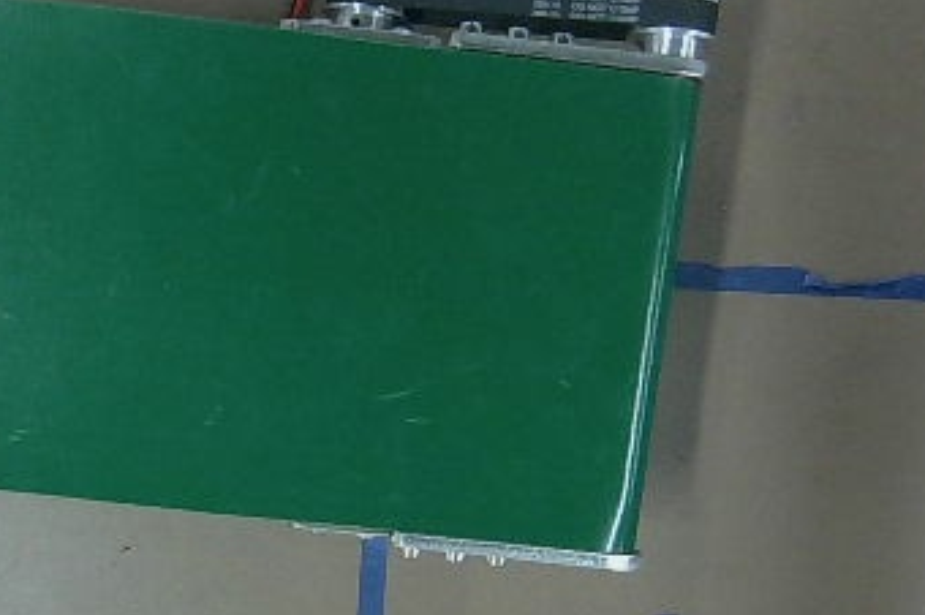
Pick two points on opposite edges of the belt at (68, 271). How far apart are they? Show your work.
Actual size ≈ 14.9 cm
Edge pixels: (47, 494), (93, 9)
Size in the image = √((93 - 47)² + (494 - 9)²) = 487 px
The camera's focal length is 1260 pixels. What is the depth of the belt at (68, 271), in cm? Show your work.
Depth = focal length · actual size / size in the image = 1260 · 14.9 / 487 = 38.6 cm
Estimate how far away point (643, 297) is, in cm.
39.9
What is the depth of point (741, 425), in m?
0.478
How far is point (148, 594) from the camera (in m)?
0.476
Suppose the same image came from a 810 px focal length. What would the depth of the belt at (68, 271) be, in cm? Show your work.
Depth = focal length · actual size / size in the image = 810 · 14.9 / 487 = 24.8 cm
